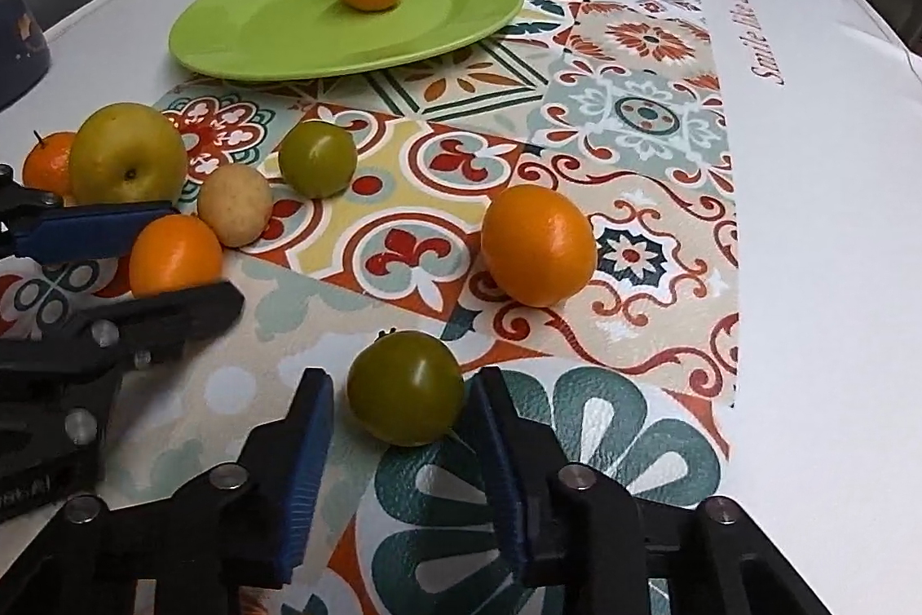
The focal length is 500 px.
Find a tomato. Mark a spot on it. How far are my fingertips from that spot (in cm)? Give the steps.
Where the fingertips would meet: at (405, 385), depth ≈ 12.9 cm
Tomato: at (407, 402), depth ≈ 10.9 cm
Forward = object depth - fingertip depth = 10.9 - 12.9 = -2.0 cm
Right of the fingertips ≈ 0.0 cm
Down from the fingertips ≈ -0.2 cm
Total distance = √(forward² + right² + down²) = √((-2.0)² + 0.0² + (-0.2)²) = 2.0 cm
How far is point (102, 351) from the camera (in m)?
0.099
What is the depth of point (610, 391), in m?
0.130
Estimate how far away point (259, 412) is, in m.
0.134
